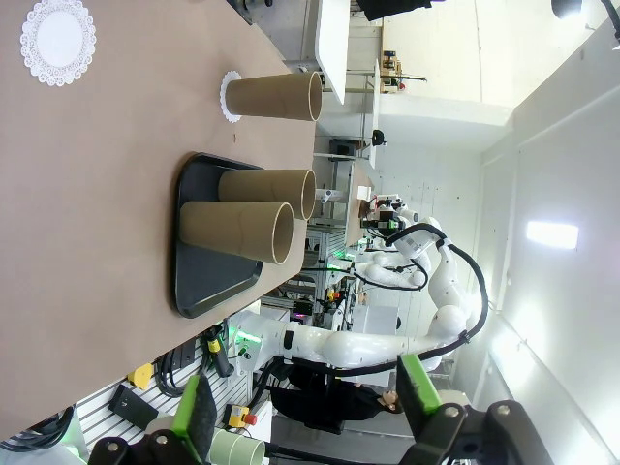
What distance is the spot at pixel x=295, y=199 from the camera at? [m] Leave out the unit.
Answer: 0.55
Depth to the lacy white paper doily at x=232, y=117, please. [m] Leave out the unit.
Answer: 0.65
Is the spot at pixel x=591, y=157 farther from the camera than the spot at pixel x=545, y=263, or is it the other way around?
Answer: spot at pixel x=545, y=263
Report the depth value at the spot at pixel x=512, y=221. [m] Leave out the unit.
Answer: 3.41
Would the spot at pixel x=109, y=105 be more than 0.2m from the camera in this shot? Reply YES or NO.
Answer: YES
